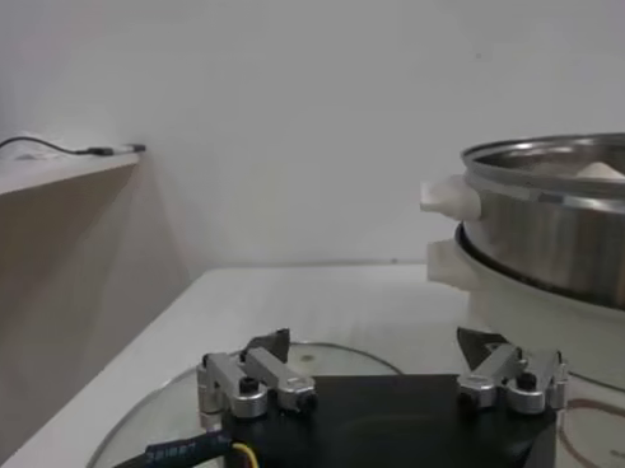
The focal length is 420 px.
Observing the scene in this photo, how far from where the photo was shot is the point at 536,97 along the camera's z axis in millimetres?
587

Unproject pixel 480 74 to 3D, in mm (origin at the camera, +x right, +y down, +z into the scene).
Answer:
(247, -234, 592)

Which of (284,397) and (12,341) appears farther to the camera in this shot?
(12,341)

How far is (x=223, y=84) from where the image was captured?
66.3cm

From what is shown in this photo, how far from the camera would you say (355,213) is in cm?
69.3

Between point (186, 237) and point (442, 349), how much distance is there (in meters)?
0.489

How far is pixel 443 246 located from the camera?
374mm

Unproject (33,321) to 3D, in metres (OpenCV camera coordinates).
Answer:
(-0.535, 0.169, 0.855)

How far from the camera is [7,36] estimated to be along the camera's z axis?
0.699 meters

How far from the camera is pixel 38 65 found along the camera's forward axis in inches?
27.76

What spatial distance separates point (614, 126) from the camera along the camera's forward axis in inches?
22.87

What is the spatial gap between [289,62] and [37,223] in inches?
21.04

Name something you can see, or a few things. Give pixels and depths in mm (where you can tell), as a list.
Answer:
- glass lid (164, 421)
- steamer (616, 262): 215 mm
- white table (311, 305): 587 mm

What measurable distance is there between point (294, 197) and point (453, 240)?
14.70 inches

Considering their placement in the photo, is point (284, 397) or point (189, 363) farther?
point (189, 363)

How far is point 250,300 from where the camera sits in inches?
24.38

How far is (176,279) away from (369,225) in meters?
0.366

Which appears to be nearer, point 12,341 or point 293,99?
point 293,99
